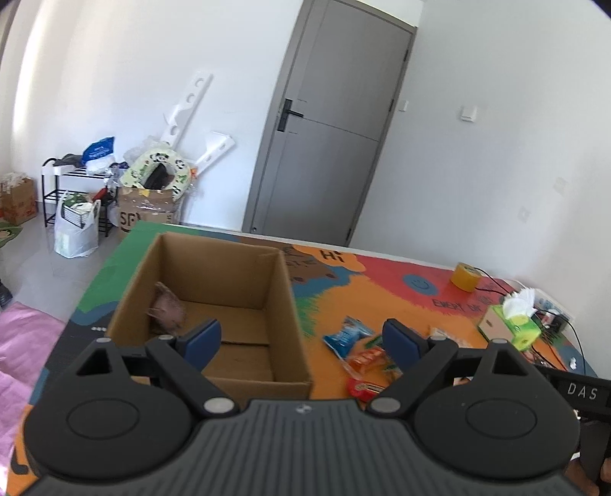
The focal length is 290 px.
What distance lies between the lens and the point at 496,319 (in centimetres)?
45.2

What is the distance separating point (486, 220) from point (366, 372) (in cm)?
102.3

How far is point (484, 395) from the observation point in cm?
5.5

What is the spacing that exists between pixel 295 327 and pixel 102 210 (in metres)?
1.88

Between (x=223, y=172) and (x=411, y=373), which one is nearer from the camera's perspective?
(x=411, y=373)

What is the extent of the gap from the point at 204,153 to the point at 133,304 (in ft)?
5.62

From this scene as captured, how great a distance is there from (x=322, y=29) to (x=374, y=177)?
1159 millimetres

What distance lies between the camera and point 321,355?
34.9cm

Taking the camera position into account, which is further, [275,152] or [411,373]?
[275,152]

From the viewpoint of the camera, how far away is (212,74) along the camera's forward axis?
149.0 centimetres

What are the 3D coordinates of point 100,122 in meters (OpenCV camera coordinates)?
(-1.393, -0.919, 1.435)

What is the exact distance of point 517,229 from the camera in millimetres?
856

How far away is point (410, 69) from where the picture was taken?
1619mm

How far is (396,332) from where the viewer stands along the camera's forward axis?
0.12 meters

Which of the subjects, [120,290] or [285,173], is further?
[285,173]

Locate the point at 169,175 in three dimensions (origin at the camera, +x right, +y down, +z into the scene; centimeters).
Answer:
(-77.6, -46.4, 148.6)

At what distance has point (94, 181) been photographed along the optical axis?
1464mm

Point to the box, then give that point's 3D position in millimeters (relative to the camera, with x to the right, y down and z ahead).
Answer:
(214,305), at (-117, 66, 359)
